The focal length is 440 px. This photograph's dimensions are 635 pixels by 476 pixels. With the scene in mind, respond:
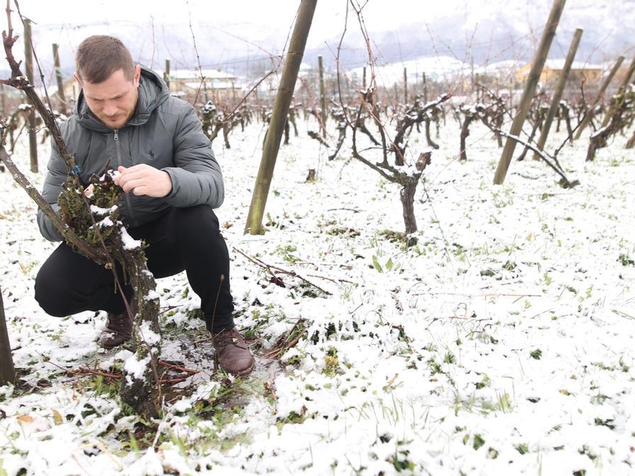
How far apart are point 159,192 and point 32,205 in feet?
16.1

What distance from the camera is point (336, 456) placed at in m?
1.27

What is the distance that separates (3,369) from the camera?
1658 mm

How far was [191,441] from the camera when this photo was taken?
140 centimetres

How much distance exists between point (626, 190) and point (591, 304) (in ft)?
12.4

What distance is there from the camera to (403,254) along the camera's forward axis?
307cm

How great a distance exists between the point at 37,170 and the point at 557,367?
25.8 ft

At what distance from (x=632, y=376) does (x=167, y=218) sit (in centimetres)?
190

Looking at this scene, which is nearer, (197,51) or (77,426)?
(77,426)

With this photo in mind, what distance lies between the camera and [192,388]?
5.65ft

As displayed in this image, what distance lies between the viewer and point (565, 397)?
153 centimetres

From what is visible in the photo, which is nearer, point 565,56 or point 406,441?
point 406,441

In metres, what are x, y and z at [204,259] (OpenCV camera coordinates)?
(-0.46, 0.09, 1.76)

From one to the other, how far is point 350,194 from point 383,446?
169 inches

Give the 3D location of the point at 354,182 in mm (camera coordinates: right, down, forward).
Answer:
(527, -798, 6258)

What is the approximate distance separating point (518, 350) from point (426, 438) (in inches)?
30.7

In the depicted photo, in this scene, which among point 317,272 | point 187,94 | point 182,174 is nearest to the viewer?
point 182,174

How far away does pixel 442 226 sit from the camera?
3849mm

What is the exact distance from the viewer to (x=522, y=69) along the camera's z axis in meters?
6.96

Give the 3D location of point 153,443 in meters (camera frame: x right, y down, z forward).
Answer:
(-0.52, 0.65, 1.38)

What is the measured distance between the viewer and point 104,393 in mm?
1634

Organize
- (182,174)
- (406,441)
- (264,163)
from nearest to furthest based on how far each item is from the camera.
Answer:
(406,441), (182,174), (264,163)

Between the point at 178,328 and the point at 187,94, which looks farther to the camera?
the point at 187,94
